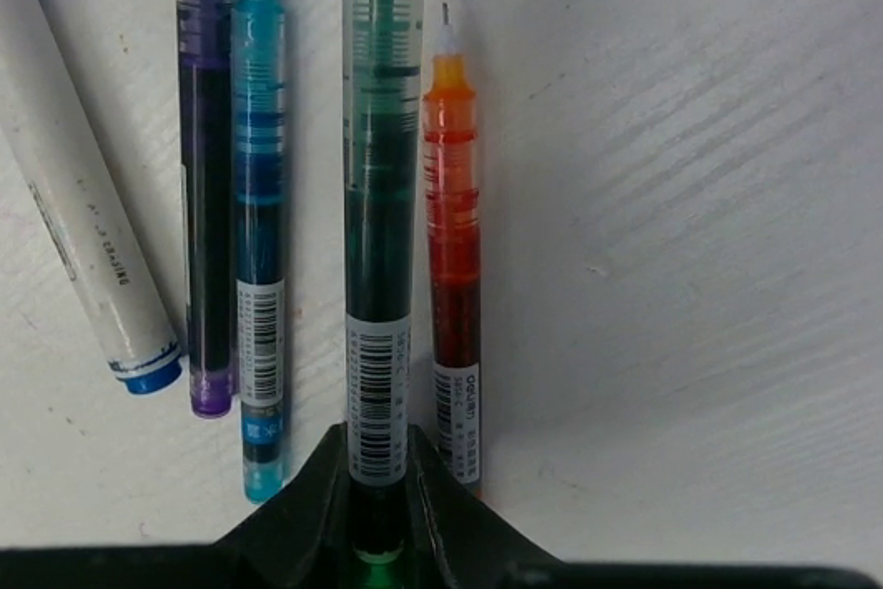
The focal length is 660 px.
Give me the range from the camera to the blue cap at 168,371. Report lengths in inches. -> 5.6 inches.
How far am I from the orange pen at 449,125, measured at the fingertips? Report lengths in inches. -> 2.6 inches.
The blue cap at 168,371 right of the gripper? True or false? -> False.
